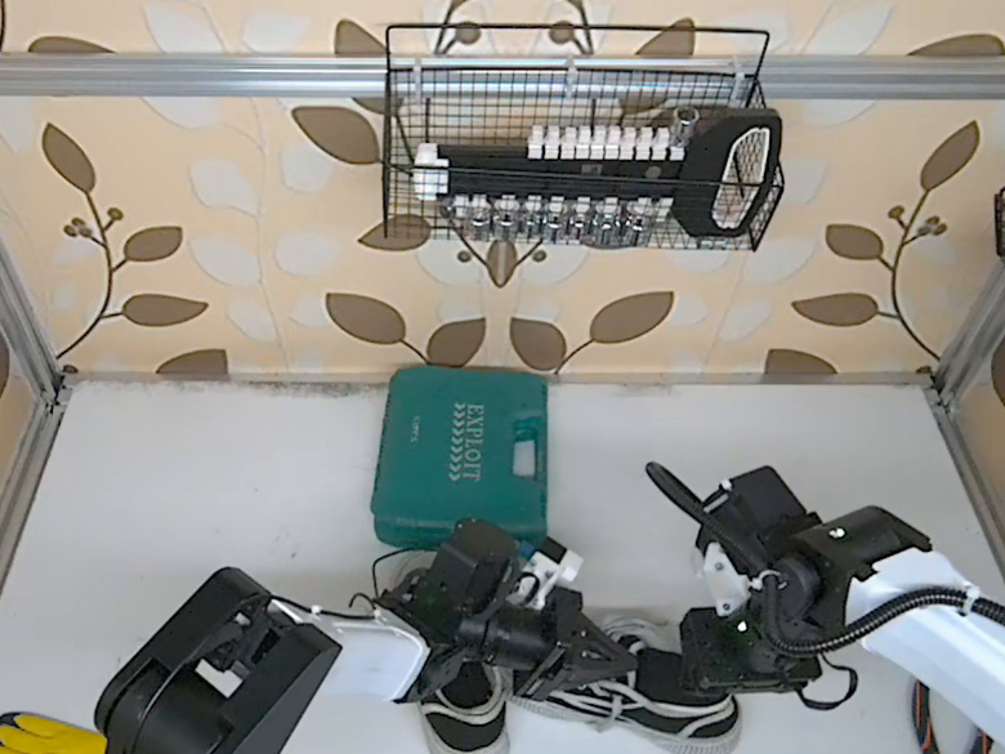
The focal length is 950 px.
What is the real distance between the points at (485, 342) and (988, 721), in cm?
80.8
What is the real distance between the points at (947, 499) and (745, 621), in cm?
54.1
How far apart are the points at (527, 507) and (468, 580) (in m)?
0.282
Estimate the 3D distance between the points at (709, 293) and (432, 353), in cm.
35.5
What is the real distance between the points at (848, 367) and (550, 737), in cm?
67.6
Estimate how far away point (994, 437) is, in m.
1.212
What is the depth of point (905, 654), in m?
0.567
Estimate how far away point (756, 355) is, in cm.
123.8
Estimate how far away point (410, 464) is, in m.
1.088
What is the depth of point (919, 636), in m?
0.554
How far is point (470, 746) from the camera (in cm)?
86.4
